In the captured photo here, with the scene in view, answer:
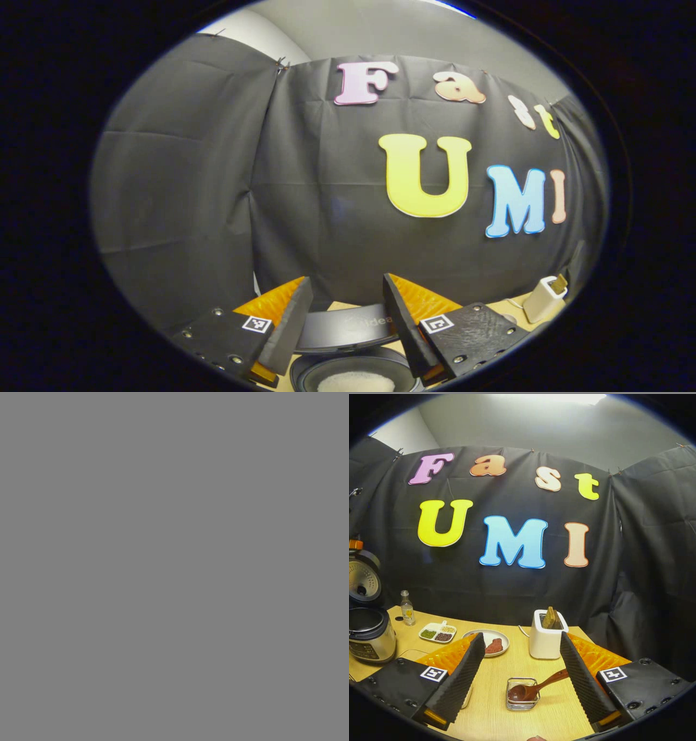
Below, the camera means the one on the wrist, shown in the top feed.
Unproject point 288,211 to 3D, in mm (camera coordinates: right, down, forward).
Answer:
(-216, 61, 599)

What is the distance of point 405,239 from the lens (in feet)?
1.729

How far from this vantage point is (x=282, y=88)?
65.2 centimetres

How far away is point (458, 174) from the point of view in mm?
497

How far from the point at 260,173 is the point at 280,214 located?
8.30 inches

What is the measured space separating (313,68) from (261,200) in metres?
0.781

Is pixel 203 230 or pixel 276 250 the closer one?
pixel 203 230

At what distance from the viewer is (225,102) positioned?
45.4 cm

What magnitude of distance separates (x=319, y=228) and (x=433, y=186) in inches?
16.26

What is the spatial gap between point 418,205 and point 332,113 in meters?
0.500

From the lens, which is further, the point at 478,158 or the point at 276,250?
the point at 276,250

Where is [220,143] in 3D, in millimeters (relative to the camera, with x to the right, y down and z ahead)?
(-469, -223, 475)

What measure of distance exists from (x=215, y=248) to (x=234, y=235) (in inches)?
4.04

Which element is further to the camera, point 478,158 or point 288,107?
point 288,107

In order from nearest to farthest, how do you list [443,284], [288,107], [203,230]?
[203,230], [443,284], [288,107]

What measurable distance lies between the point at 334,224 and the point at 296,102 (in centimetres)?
61.2

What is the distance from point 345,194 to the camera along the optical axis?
0.566 meters

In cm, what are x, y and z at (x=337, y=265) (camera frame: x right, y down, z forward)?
(-4.2, 27.7, 57.3)

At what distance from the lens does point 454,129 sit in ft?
1.670

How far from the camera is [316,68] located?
25.39 inches

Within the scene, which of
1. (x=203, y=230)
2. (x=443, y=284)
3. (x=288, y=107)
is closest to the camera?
(x=203, y=230)

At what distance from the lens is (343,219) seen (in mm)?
564

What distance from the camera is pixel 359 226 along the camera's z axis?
553 mm
